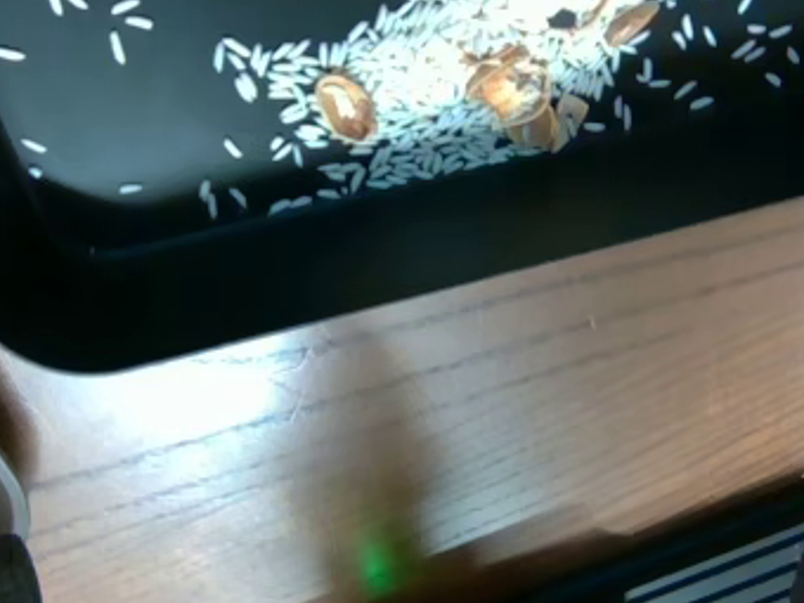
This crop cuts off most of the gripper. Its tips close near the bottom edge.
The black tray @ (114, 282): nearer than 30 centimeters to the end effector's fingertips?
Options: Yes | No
Yes
